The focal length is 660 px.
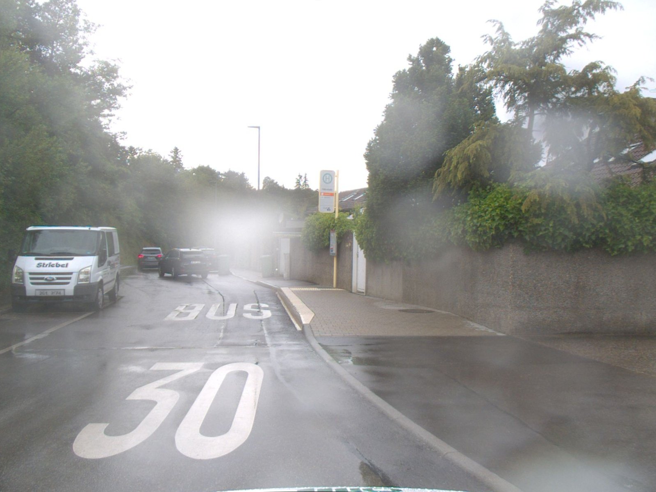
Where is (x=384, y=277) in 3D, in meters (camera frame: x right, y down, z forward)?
(1.49, 0.79, 17.52)

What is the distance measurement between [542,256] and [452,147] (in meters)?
3.32

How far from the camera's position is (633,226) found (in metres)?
11.1

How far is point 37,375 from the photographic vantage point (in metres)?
14.6

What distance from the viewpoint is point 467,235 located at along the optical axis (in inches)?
498

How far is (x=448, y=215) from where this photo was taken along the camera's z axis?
13533 millimetres

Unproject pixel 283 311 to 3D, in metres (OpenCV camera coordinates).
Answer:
(-1.01, 1.42, 15.08)

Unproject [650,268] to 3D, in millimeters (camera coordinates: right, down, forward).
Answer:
(5614, 374, 11647)

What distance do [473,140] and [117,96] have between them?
2682 centimetres

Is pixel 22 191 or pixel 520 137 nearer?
pixel 520 137

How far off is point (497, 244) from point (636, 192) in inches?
95.2

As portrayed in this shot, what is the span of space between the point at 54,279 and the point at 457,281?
8.87m

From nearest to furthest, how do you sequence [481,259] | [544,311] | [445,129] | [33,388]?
[544,311], [481,259], [445,129], [33,388]

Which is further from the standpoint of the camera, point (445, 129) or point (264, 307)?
point (264, 307)

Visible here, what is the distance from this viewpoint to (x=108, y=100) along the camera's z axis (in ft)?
110

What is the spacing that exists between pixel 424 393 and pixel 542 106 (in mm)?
5904

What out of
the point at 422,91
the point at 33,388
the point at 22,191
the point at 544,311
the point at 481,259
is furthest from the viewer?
the point at 22,191

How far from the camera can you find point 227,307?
16.2 meters

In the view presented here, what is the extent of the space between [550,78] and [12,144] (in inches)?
612

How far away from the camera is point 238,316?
1410 centimetres

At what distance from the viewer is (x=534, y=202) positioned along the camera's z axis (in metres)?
11.0

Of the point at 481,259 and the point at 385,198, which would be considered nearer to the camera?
the point at 481,259

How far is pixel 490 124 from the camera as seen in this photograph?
14.5 meters
